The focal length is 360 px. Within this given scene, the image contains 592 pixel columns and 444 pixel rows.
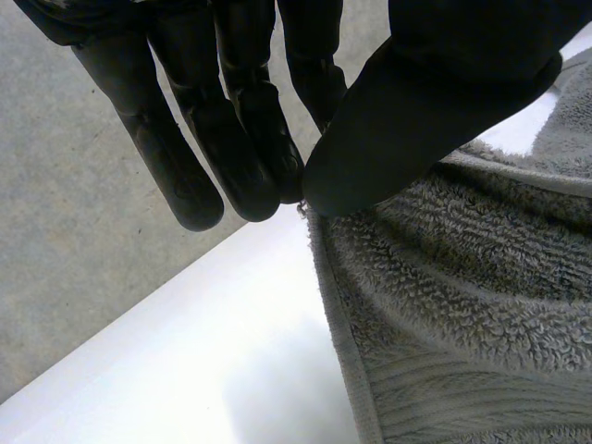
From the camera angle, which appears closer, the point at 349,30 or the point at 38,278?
the point at 38,278

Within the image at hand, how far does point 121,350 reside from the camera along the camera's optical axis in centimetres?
51.2

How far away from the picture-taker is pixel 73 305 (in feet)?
1.91

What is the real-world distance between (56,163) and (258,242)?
330 millimetres

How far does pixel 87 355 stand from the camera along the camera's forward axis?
0.55 m

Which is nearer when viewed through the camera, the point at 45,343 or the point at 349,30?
the point at 45,343

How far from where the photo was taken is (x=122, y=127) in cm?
58.1

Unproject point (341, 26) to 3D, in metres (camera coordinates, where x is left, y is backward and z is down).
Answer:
(-0.091, -0.735, -0.405)

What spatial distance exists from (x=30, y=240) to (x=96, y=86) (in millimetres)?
256

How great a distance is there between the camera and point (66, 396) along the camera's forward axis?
0.48 metres

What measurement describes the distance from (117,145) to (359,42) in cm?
52.3

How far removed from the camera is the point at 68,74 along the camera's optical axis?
541mm

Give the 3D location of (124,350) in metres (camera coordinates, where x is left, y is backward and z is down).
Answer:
(0.243, -0.508, 0.176)

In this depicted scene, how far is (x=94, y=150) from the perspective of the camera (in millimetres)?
568

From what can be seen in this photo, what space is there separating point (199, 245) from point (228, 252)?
3.04 inches

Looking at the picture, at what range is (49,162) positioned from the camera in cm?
54.4

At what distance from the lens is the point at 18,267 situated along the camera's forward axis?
54.3 centimetres

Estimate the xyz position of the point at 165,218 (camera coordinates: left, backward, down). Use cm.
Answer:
(22.8, -62.7, -1.1)

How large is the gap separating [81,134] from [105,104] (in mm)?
61

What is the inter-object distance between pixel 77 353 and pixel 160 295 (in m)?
0.15
